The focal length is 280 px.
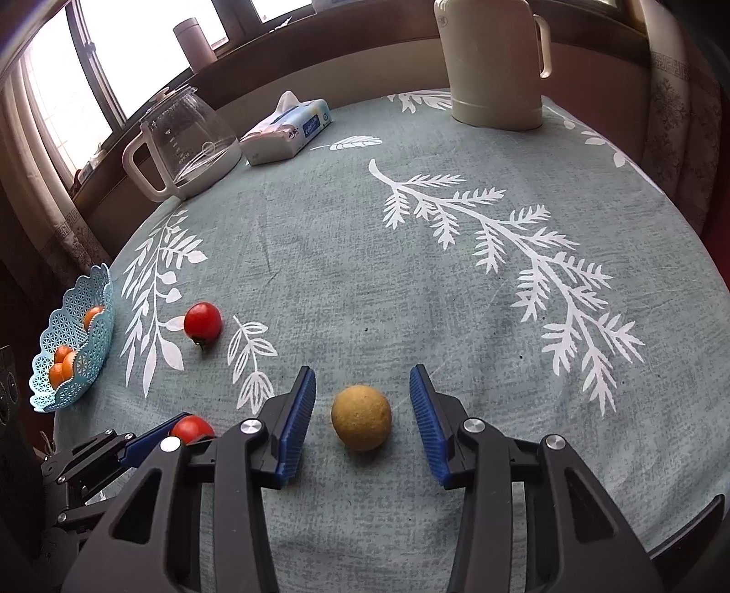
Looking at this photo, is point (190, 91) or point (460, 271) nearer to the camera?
point (460, 271)

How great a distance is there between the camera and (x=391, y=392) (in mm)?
129

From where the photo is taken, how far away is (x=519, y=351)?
12.0 cm

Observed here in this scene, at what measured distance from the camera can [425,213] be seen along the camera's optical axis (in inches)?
7.52

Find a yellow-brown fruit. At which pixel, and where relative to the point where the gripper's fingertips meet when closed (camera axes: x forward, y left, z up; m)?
(361, 418), offset (-0.024, 0.002, -0.010)

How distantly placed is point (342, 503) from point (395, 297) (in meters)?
0.112

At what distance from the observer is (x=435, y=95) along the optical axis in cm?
36.3

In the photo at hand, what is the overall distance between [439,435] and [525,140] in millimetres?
302

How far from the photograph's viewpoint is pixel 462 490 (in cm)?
9.1

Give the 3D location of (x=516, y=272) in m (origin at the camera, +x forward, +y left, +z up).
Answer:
(0.146, -0.089, 0.017)

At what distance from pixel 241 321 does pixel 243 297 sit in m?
0.024

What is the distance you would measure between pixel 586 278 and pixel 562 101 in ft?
1.647

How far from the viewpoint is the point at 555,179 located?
0.590 feet

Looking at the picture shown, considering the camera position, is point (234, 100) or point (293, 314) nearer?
point (293, 314)

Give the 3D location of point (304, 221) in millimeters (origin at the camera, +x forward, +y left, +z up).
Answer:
(233, 50, 68)

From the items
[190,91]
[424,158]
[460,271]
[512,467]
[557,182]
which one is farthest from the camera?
[190,91]

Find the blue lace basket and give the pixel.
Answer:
(98, 292)

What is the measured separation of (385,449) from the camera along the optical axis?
0.113m

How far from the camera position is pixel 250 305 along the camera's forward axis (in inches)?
7.52
